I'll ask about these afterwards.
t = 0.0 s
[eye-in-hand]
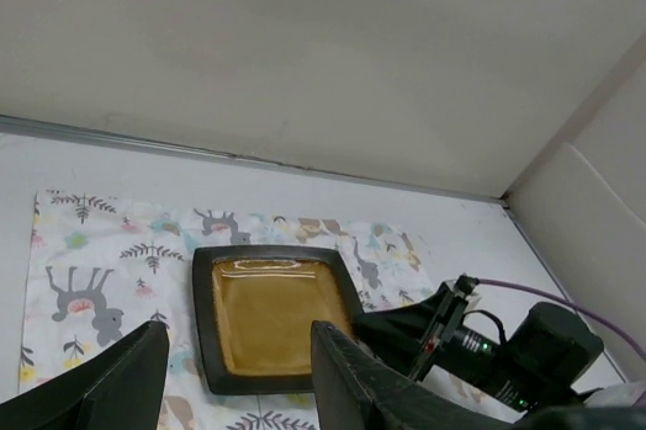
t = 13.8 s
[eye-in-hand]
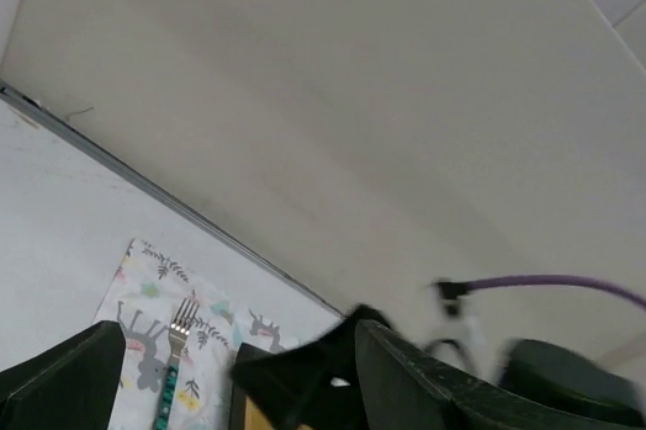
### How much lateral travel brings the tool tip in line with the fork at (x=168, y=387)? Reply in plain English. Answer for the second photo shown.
Around 3.5 inches to the left.

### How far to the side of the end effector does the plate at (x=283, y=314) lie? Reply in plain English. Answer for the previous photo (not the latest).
Approximately 1.6 inches to the right.

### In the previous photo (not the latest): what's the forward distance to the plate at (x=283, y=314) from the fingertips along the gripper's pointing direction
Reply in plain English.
About 9.6 inches, forward only.

